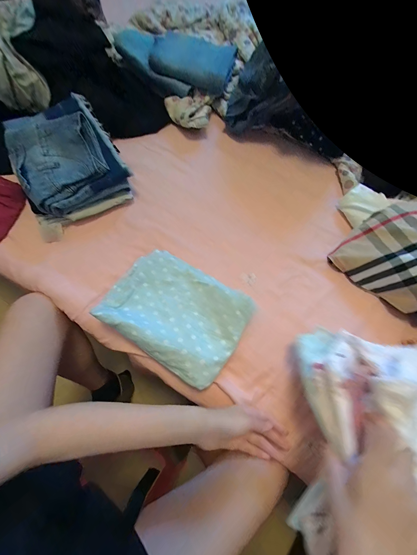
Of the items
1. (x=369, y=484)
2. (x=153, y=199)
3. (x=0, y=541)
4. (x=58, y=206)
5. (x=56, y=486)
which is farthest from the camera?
(x=153, y=199)

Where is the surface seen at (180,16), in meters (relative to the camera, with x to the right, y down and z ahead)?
(-0.105, -0.968, 0.794)

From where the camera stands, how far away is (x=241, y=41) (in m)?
0.740

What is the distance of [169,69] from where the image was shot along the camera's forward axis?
0.613 m

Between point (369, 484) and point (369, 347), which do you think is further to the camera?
point (369, 347)

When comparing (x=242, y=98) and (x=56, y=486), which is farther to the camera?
(x=242, y=98)

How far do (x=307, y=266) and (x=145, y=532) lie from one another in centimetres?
55.5

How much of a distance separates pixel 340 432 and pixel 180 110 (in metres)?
0.798

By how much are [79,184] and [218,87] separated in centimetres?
51.0

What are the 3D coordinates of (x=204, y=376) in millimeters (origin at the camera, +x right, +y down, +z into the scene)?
(-6, 167, 362)

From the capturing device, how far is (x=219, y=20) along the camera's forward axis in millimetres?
810

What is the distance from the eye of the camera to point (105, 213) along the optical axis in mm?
520

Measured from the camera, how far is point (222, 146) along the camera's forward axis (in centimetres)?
63.1

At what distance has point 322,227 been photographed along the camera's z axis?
0.541 metres

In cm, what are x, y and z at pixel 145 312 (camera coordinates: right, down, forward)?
(-11.9, 6.6, 40.6)

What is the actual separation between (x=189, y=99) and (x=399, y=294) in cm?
73.9

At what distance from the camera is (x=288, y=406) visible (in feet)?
1.285

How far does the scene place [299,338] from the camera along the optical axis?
14.96 inches

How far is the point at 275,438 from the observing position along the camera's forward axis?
1.132 feet

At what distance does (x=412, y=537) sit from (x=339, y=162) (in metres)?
0.720

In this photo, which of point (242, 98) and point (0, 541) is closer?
point (0, 541)

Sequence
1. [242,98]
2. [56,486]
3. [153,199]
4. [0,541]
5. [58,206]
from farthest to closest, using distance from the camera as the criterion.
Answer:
[242,98] → [153,199] → [58,206] → [56,486] → [0,541]

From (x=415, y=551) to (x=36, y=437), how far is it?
401 millimetres
